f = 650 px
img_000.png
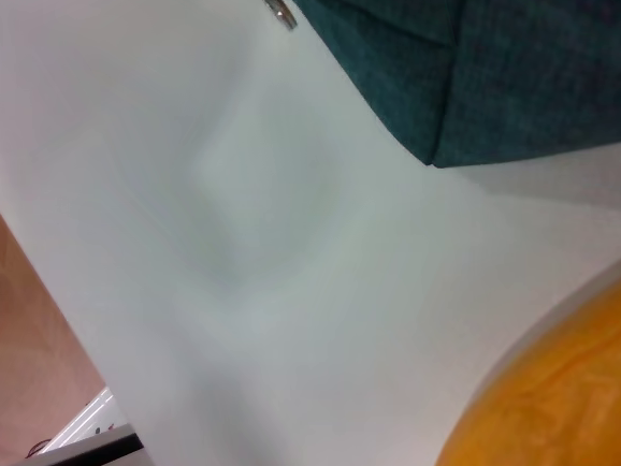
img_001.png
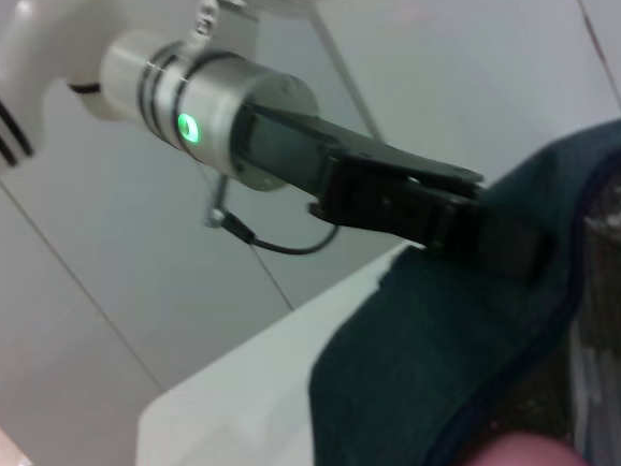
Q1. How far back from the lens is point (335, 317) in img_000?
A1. 21.8 cm

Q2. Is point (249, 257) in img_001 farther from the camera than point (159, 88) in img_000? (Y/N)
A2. Y

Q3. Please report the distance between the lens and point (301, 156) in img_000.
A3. 22.4 cm

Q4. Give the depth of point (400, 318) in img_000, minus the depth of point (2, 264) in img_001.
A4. -107.6 cm

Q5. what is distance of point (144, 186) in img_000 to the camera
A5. 24.4 cm

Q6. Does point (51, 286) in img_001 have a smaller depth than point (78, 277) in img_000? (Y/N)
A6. N

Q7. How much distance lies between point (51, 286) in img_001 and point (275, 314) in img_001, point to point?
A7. 46.0 cm

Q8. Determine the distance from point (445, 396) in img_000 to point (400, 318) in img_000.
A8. 2.8 cm

